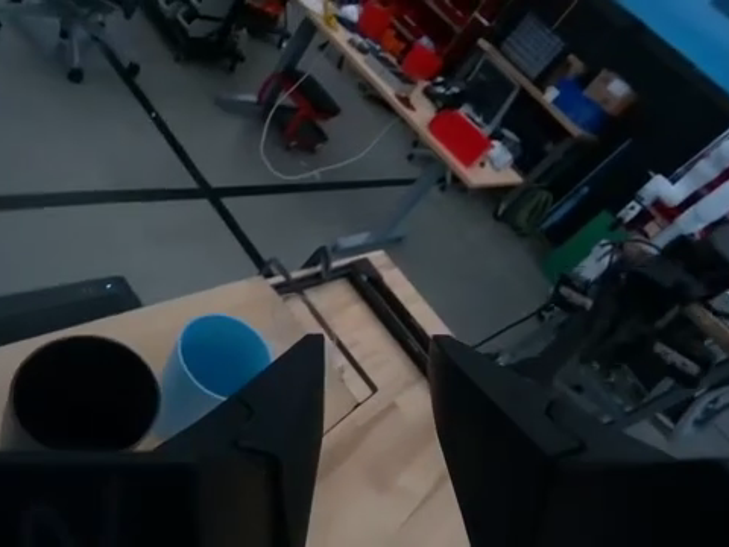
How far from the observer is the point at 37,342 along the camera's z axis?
0.390m

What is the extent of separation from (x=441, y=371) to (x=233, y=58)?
12.532 ft

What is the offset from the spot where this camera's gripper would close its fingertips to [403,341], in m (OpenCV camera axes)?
(0.069, 0.110, 0.842)

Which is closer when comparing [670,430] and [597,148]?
[670,430]

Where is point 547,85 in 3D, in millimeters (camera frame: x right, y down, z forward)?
(1618, -1664, 4445)

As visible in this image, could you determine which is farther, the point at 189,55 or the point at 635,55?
the point at 635,55

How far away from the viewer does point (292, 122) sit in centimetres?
316.8

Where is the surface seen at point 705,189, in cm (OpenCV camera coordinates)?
(148.1, -36.6, 220.3)

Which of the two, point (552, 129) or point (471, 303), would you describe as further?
point (552, 129)

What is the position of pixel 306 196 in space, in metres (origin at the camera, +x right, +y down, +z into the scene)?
(-0.356, -0.461, 2.957)

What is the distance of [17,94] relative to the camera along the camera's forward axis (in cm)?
207.1

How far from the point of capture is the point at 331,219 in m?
2.954

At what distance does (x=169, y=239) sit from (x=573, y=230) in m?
3.669

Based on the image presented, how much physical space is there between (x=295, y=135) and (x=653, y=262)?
2.819 meters

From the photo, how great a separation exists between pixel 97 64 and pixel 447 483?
2813 millimetres

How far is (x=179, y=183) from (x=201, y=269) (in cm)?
56.0

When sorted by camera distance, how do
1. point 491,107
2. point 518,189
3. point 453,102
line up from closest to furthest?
1. point 453,102
2. point 491,107
3. point 518,189

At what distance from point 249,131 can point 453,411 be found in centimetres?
320.5

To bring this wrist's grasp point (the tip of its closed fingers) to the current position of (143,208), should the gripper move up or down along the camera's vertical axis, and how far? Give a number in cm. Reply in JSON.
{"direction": "up", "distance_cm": 29.8}

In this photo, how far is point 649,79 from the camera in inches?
169.55

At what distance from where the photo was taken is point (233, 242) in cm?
228.2

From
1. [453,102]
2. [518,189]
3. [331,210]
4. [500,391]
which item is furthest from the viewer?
[518,189]

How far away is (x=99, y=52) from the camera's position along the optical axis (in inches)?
104.80

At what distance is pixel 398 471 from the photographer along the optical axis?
0.736m

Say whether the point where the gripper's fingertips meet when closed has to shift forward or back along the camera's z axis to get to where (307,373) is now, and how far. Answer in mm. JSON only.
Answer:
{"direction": "back", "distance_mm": 25}

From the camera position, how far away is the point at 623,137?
14.455ft

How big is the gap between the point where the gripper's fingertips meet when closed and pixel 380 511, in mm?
638
